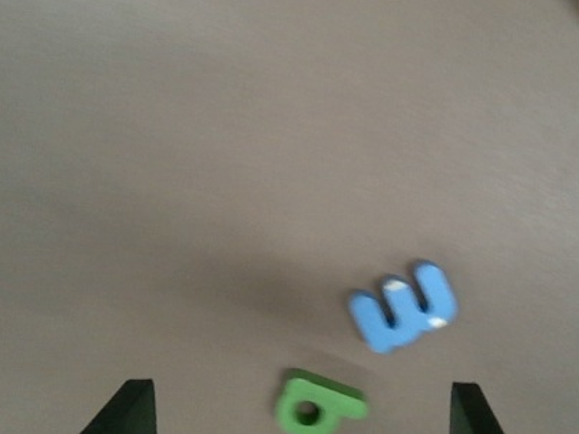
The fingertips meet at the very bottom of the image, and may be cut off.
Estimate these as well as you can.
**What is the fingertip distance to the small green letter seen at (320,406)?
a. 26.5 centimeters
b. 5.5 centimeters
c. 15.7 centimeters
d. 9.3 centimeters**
b

